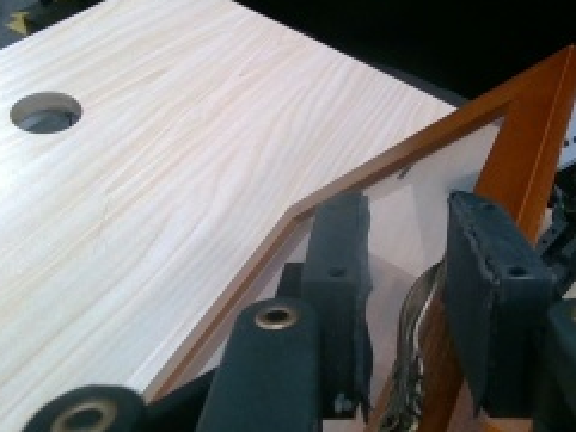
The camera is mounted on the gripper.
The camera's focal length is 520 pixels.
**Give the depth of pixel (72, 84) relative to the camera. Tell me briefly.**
From the viewpoint of this photo, pixel (72, 84) is 460 mm away.

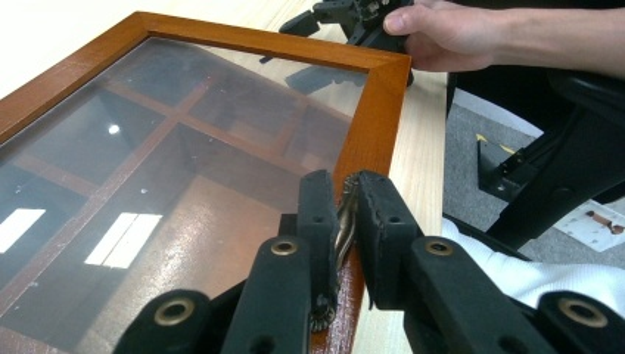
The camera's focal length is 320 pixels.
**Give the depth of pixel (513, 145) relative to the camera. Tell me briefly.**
From the viewpoint of this photo, pixel (513, 145) is 1668 mm away.

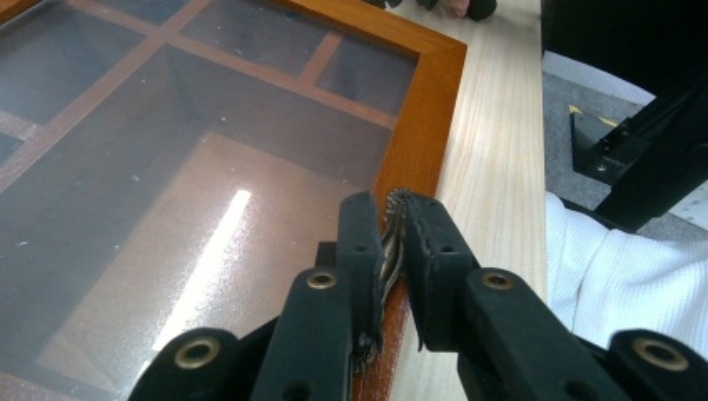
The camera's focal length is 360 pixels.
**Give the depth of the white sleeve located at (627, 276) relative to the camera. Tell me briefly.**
From the viewpoint of this photo, the white sleeve located at (627, 276) is 299 mm away.

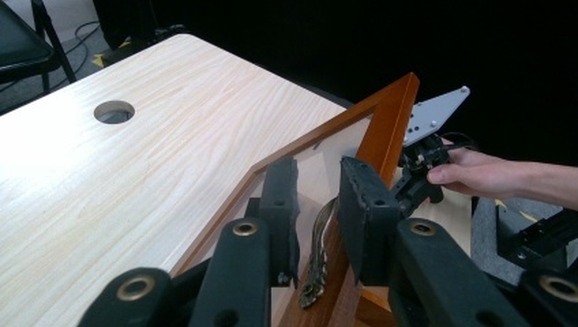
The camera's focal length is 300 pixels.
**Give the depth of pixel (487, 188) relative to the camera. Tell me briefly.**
From the viewpoint of this photo, pixel (487, 188) is 357 mm away.

